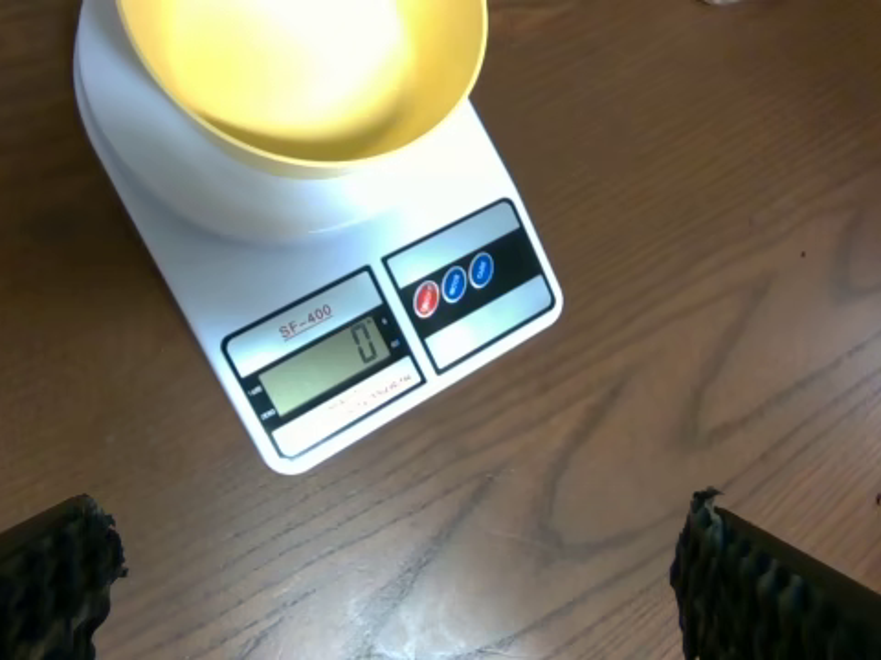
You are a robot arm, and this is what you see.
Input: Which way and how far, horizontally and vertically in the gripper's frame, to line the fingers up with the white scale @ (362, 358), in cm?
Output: left 1.6; down 4.6
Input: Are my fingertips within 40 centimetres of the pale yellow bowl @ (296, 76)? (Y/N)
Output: Y
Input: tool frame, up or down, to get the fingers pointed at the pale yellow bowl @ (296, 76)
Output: up
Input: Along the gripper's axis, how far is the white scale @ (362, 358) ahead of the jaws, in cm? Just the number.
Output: 14.3
